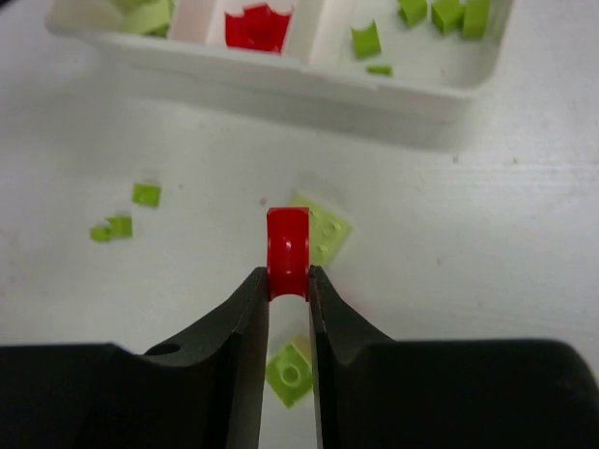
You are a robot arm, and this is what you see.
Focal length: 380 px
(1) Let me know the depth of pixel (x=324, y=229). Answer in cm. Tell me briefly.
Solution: The distance from the camera to pixel (x=324, y=229) is 23.5 cm.
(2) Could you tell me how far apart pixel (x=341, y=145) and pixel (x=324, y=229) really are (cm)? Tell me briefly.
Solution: Pixel (x=324, y=229) lies at a distance from pixel (x=341, y=145) of about 6.1 cm.
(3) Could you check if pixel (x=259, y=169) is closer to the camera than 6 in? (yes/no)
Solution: no
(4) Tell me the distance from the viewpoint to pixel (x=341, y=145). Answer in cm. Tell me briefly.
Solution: The range from the camera to pixel (x=341, y=145) is 25.6 cm.
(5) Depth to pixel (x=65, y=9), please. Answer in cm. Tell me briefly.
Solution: The depth of pixel (x=65, y=9) is 27.0 cm.
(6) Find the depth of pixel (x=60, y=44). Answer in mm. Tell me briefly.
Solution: The range from the camera to pixel (x=60, y=44) is 345 mm.
